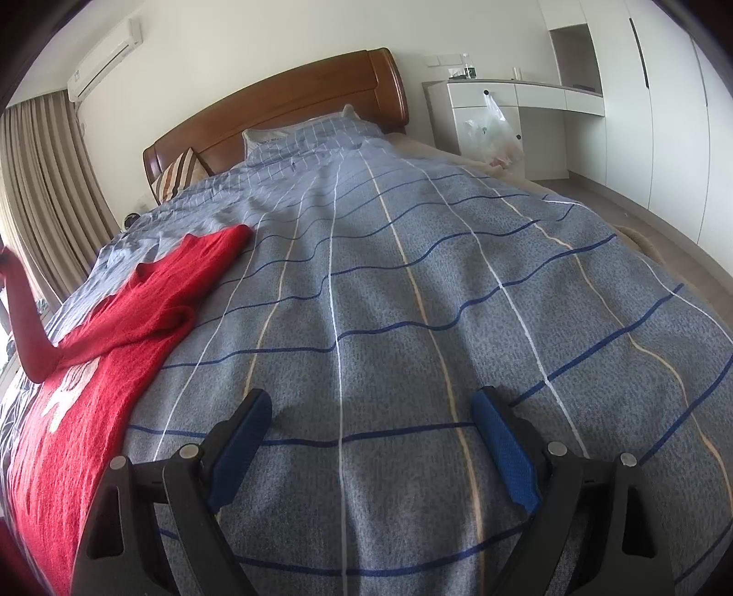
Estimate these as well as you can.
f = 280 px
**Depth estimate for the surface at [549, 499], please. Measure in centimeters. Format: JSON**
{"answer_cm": 4.5}

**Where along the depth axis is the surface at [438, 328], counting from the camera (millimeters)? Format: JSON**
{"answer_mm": 125}

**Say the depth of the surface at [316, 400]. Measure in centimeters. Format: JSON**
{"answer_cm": 11.4}

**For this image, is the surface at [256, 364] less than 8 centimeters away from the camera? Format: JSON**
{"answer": false}

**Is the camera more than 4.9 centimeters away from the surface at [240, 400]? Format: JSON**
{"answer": true}

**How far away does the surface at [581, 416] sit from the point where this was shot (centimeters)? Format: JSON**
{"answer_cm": 7.1}

